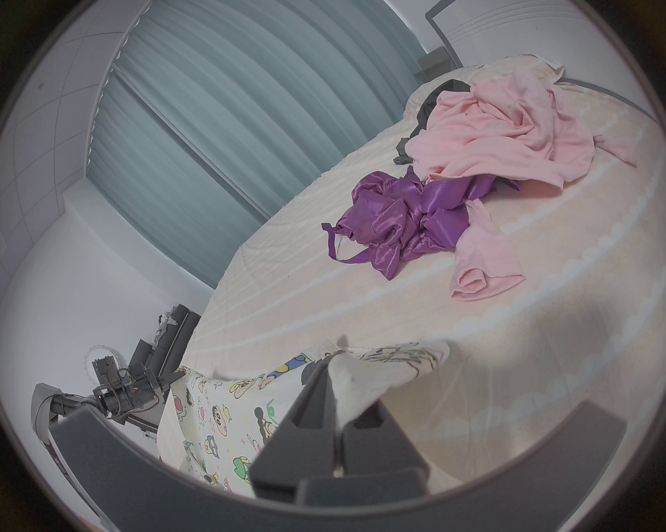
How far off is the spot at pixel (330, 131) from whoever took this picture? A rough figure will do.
104 cm.
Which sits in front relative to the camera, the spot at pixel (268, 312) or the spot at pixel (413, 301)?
The spot at pixel (413, 301).
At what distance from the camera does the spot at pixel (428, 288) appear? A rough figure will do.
18 cm.
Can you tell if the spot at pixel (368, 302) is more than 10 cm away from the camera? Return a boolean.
True
